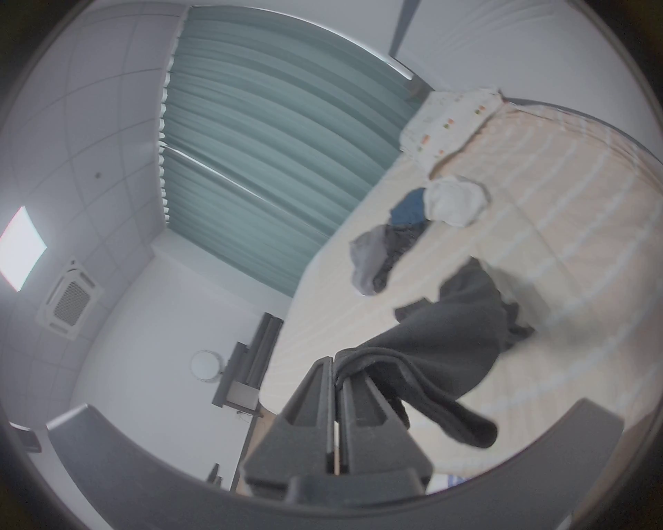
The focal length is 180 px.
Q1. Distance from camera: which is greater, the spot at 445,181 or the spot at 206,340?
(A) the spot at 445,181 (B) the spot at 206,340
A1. (B) the spot at 206,340

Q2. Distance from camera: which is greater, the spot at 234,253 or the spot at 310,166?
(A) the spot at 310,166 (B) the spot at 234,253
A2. (B) the spot at 234,253

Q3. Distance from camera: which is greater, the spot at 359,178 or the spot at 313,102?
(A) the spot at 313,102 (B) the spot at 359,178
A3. (B) the spot at 359,178

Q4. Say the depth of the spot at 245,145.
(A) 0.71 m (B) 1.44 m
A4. (B) 1.44 m

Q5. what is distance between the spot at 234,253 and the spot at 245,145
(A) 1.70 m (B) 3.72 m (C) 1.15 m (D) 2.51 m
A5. (A) 1.70 m

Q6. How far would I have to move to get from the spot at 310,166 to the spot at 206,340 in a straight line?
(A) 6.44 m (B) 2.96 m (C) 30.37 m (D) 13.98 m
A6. (B) 2.96 m

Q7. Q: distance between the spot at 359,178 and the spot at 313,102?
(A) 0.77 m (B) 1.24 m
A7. (A) 0.77 m

